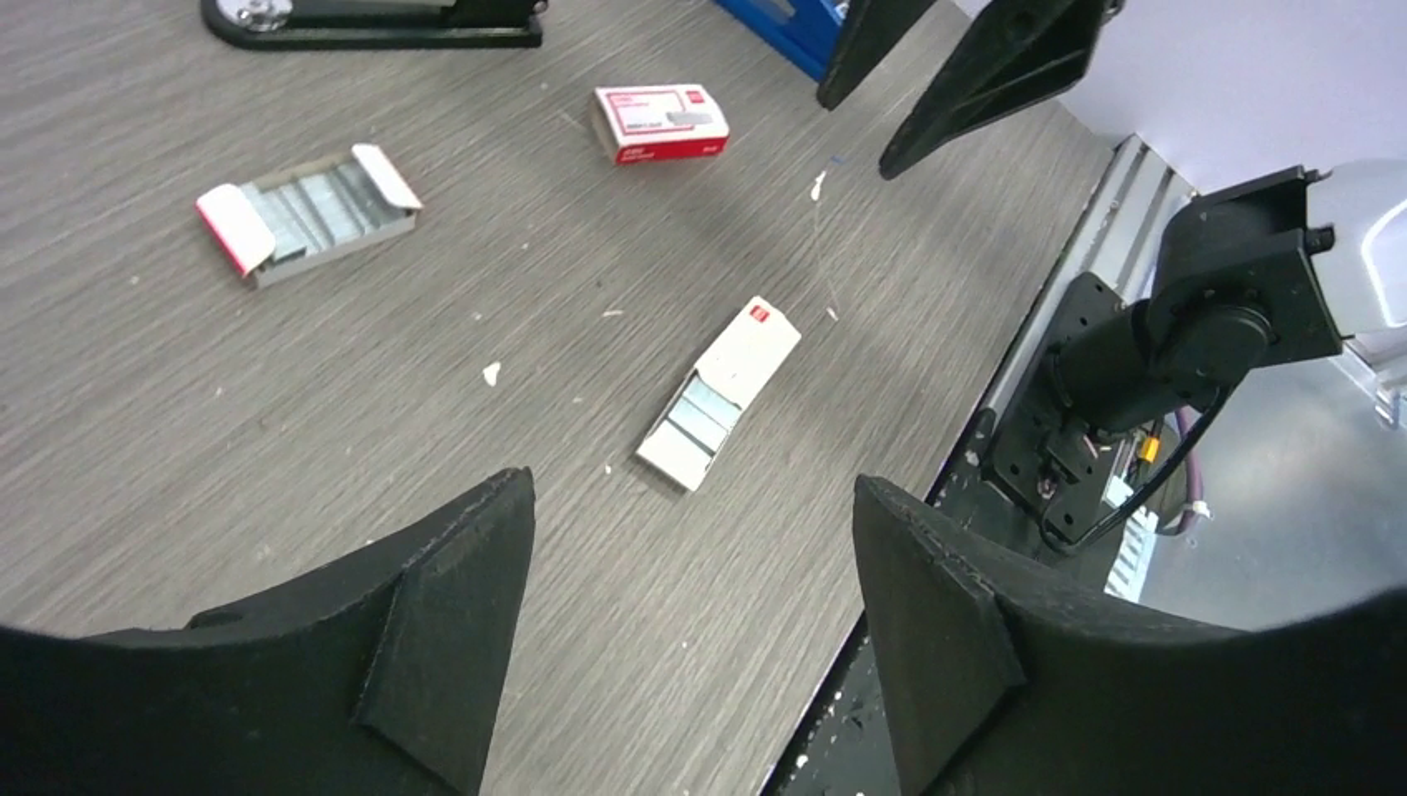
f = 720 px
Question: What's the camera's distance to the small white staple box @ <657, 123>, in inches? Roughly is fine.
Answer: 15 in

Question: Need to know how long the small white staple box @ <657, 123> is before moving on. Answer in inches. Roughly is fine.
Answer: 3 in

